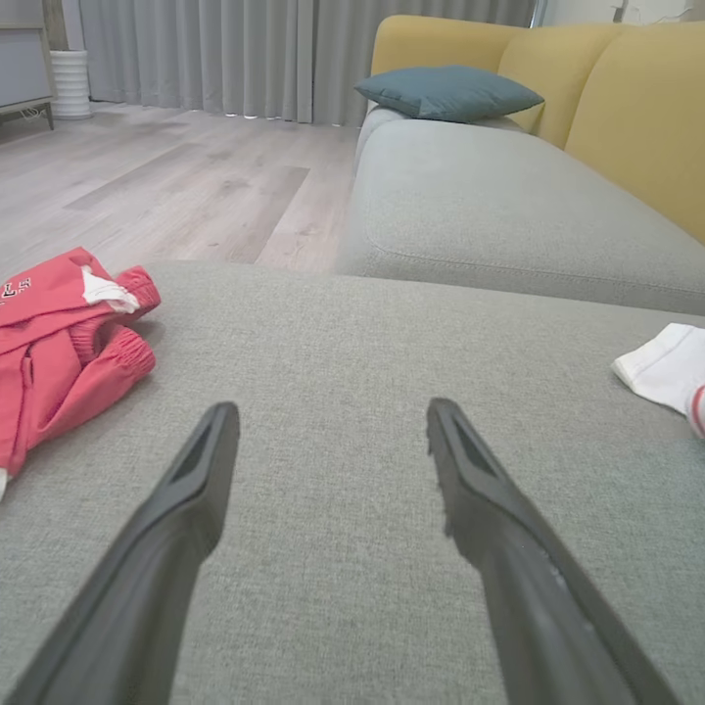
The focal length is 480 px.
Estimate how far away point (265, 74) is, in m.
3.294
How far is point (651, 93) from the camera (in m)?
1.021
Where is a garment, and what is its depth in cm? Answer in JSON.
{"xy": [40, 358], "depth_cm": 25.9}
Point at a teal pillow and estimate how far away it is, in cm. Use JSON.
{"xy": [458, 94], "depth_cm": 150.9}
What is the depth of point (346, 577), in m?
0.201
